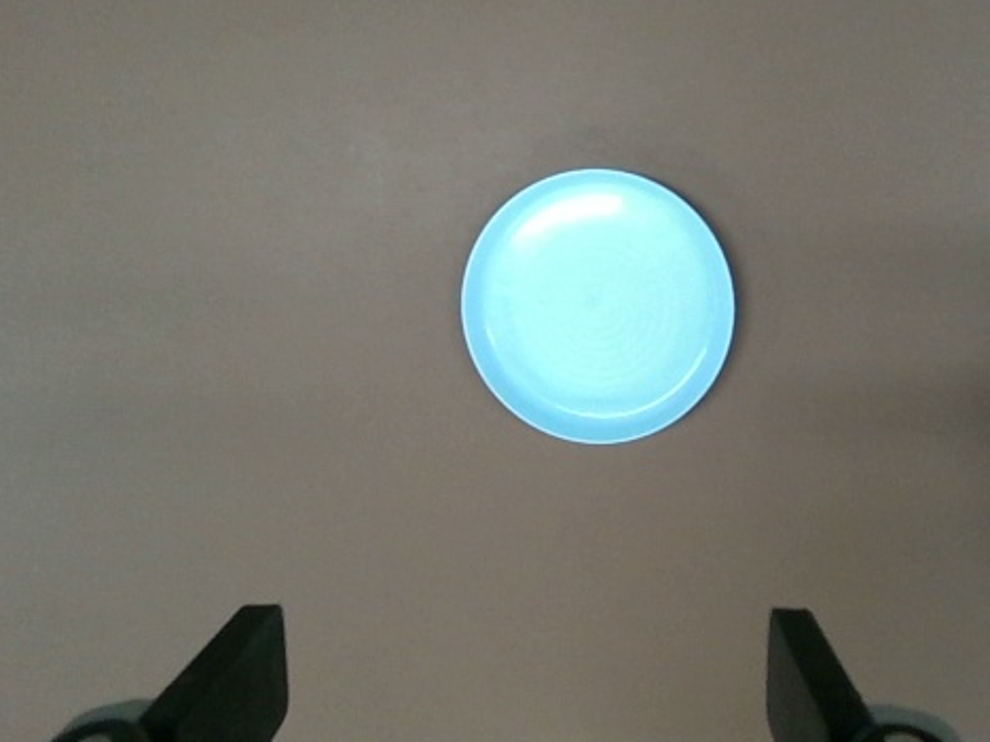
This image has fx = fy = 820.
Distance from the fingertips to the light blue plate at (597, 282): 41 cm.
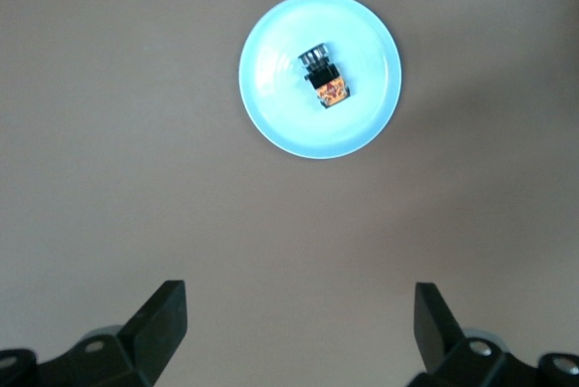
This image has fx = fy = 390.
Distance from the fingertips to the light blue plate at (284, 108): 32 cm.
